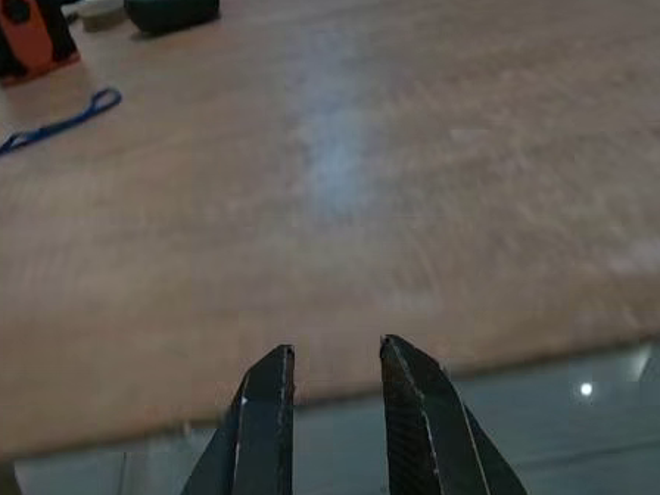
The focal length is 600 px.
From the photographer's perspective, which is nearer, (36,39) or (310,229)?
(310,229)

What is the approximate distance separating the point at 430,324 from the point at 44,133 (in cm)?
35.0

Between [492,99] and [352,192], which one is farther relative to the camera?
[492,99]

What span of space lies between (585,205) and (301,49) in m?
0.335

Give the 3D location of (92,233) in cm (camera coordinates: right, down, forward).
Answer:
(-12.8, -0.8, 31.7)

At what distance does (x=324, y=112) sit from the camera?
408mm

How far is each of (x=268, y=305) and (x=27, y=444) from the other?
10.5 centimetres

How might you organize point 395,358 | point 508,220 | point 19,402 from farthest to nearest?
point 508,220 > point 19,402 > point 395,358

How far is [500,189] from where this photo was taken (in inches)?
11.83

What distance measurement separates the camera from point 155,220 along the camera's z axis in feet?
1.048

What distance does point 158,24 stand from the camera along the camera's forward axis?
2.098ft

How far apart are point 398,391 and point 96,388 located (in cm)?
16.8

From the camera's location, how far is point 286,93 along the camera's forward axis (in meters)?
0.451

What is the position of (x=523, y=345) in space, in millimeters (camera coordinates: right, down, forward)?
(67, 34, 212)

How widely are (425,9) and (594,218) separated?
39.0 centimetres

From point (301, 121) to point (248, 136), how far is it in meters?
0.036

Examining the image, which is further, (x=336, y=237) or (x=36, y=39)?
(x=36, y=39)

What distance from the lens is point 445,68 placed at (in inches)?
17.76

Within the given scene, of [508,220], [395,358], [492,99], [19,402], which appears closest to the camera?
[395,358]

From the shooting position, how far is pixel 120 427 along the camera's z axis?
0.686 ft

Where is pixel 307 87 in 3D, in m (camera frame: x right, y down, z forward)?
(-0.018, -0.118, 0.454)

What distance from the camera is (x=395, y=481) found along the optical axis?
88 mm

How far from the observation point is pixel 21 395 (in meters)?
0.226
